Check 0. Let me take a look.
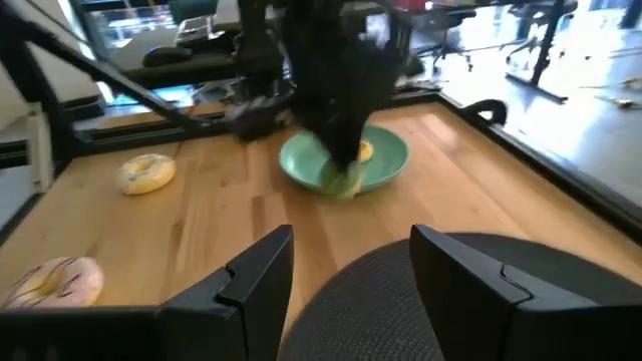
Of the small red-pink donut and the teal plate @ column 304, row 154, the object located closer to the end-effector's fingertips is the small red-pink donut.
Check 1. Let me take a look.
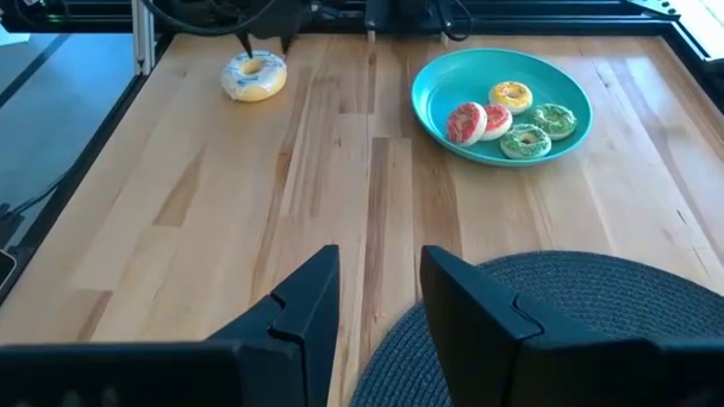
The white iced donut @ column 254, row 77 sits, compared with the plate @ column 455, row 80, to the left in the photo.
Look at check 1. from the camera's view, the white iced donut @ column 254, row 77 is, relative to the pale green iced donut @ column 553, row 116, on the left.
